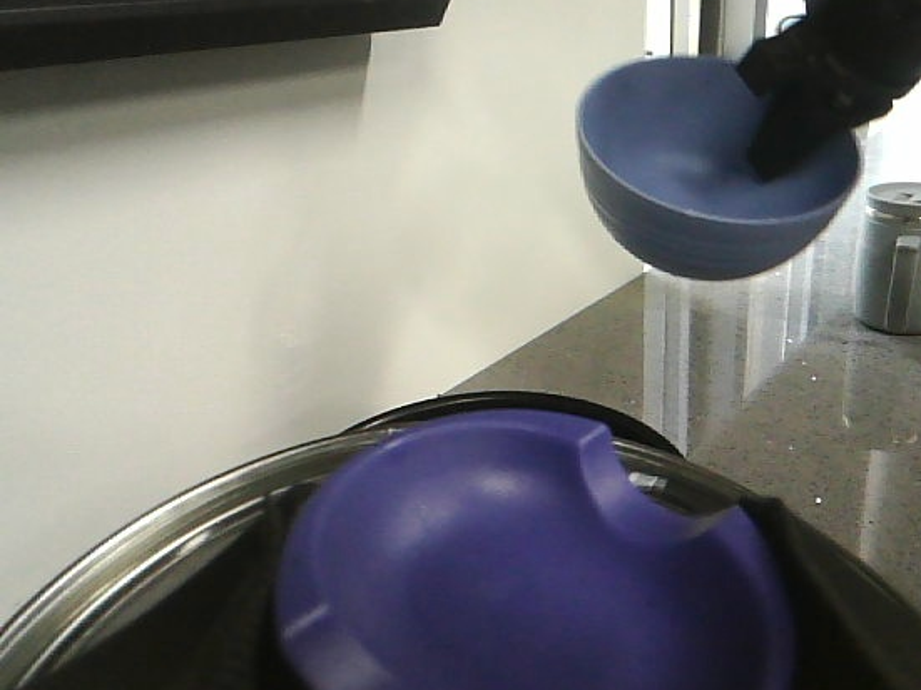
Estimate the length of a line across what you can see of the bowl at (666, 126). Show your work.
True size ≈ 13.9 cm
Edge pixels: (582, 99), (815, 238)
Apparent size = sqrt((815 - 582)^2 + (238 - 99)^2) = 271 px
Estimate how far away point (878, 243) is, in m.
0.753
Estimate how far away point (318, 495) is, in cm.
9.5
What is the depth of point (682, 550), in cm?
9.2
